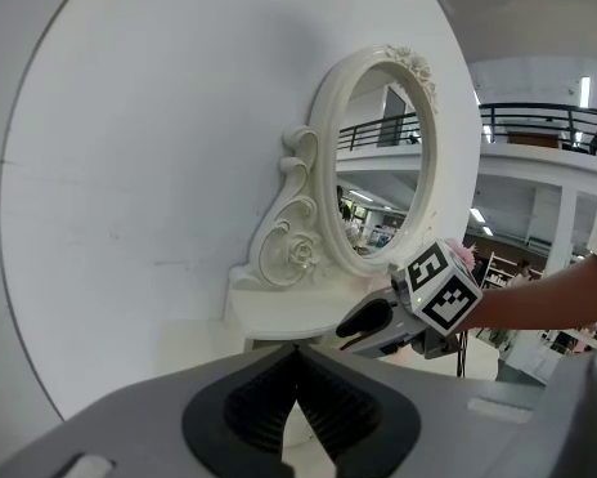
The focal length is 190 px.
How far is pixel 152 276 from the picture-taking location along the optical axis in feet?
0.973

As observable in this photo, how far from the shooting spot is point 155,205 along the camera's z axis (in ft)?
0.920

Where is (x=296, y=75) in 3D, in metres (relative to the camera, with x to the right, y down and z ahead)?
(-0.002, -0.338, 0.340)

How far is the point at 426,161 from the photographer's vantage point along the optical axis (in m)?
0.618

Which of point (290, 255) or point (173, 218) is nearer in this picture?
point (173, 218)

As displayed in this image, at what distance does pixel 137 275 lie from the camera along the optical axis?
281 mm

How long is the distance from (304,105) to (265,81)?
0.297ft

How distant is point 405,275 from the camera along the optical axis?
0.232 meters

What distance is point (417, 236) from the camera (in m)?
0.622

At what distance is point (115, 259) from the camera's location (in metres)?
0.257

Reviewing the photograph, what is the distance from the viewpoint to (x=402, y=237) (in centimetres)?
62.8

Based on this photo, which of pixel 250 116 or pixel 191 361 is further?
pixel 250 116

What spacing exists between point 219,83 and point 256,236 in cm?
29.0

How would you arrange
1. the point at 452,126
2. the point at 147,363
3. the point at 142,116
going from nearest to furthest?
the point at 142,116
the point at 147,363
the point at 452,126

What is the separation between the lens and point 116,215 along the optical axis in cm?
24.9

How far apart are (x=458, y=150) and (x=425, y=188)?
36.5 centimetres

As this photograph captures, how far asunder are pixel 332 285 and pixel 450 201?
0.715m

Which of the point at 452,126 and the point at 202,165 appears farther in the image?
the point at 452,126

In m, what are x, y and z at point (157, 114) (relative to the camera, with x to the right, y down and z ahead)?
(-0.225, -0.209, 0.247)

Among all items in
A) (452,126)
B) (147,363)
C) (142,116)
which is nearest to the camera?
(142,116)

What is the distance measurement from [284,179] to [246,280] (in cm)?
21.2

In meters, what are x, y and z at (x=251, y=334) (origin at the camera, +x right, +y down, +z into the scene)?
(-0.065, 0.132, 0.246)

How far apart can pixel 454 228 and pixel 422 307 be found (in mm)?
987
